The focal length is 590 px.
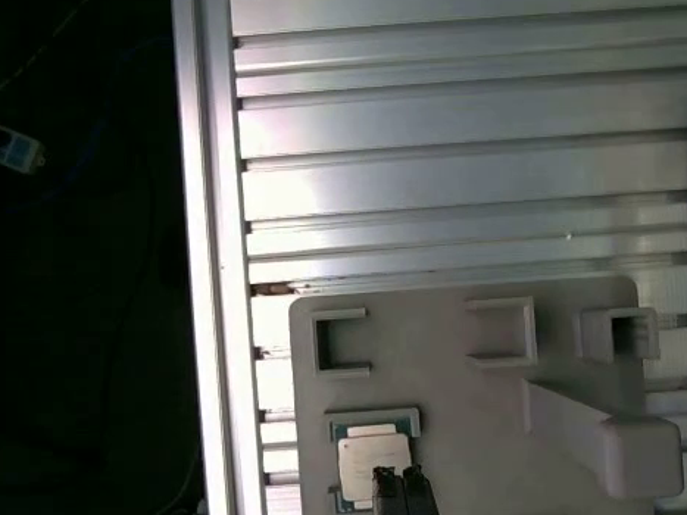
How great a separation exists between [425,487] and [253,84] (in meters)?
0.30

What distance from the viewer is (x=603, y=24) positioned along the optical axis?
0.38 meters

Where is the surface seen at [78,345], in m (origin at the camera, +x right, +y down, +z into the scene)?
(-0.544, 0.181, 1.195)

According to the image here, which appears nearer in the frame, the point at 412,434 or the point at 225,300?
the point at 412,434

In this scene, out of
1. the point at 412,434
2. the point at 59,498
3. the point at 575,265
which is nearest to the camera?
the point at 412,434

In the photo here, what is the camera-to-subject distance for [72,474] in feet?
3.86

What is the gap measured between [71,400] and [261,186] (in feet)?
3.33

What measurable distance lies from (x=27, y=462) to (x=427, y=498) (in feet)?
4.25

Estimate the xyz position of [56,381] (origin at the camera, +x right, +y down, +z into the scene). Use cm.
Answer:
(-59.0, 25.6, 119.0)

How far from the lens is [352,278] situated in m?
0.37

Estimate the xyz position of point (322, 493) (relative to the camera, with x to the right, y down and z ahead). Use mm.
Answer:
(-13, 145, 348)

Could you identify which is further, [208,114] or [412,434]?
[208,114]

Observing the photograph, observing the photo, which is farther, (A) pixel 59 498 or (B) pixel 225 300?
(A) pixel 59 498

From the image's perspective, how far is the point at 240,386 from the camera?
366mm

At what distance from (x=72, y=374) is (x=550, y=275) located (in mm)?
1098

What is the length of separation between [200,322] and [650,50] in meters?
0.34

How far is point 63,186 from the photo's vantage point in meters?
1.22

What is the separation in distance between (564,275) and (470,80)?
13.8cm

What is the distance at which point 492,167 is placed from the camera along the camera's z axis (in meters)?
0.37

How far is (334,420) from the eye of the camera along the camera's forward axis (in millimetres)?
345

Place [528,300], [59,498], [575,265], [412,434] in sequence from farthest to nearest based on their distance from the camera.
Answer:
[59,498] → [575,265] → [412,434] → [528,300]

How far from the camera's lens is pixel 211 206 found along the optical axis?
37.8 centimetres

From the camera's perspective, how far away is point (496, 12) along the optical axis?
379 mm
